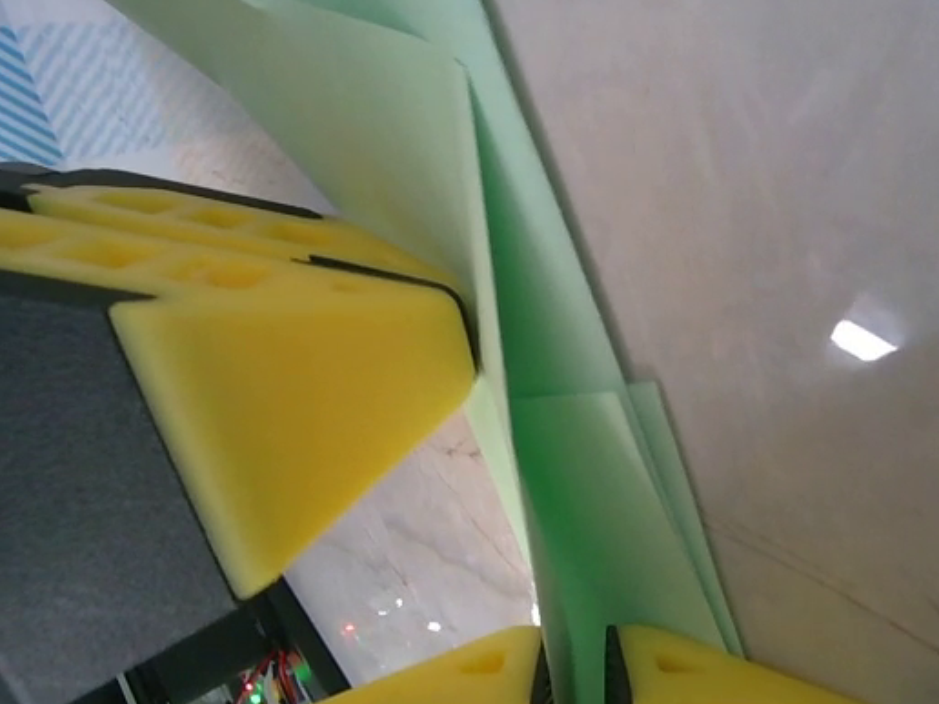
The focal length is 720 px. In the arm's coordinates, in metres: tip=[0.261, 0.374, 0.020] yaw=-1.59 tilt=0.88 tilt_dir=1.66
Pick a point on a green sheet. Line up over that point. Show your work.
Green sheet: pixel (424, 160)
Where the gripper would land: (584, 658)
Error right in the image ≈ -0.035 m
Error up in the image ≈ 0.056 m
Image right, in the arm's axes = (cos(yaw), sin(yaw)) = (cos(-1.59), sin(-1.59)) = (-0.019, -1.000)
Image up, in the arm's axes = (-sin(yaw), cos(yaw)) = (1.000, -0.019)
Move = error right × image right + error up × image up = -0.035 × (-0.019, -1.000) + 0.056 × (1.000, -0.019) = (0.057, 0.034) m
Goal = tip + move = (0.261, 0.374) + (0.057, 0.034) = (0.318, 0.408) m
Length of the move = √(0.057² + 0.034²) = 0.066 m
Lined up before moving (within 0.02 m)? 0.066 ≥ 0.02, so no
